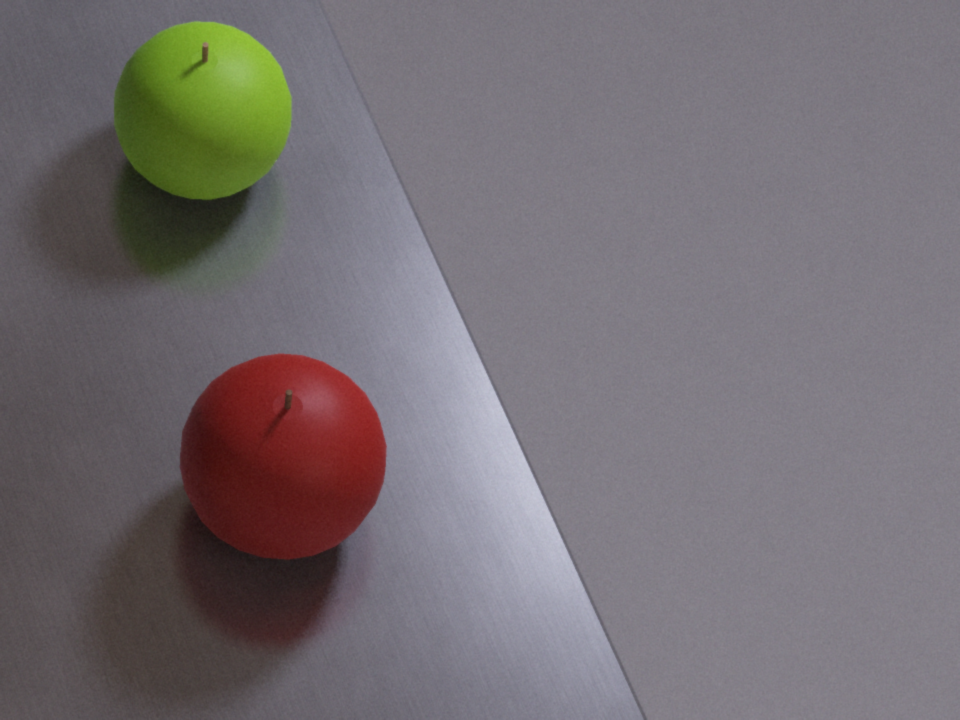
Seen from the camera, the spot at pixel (348, 645) lies at a depth of 1.2 metres.
The distance of the spot at pixel (286, 91) from the spot at pixel (261, 437) is about 0.2 metres.
In this photo, of the spot at pixel (955, 51) and the spot at pixel (210, 415), the one closer to the camera is the spot at pixel (210, 415).
The distance separating the spot at pixel (117, 553) and the spot at pixel (955, 51) is roughly 1.4 metres.
In camera coordinates, the spot at pixel (261, 437) has a depth of 1.2 metres.
The photo places the spot at pixel (117, 553) at a depth of 1.2 metres.
The spot at pixel (287, 469) has a depth from the camera of 1.2 metres.
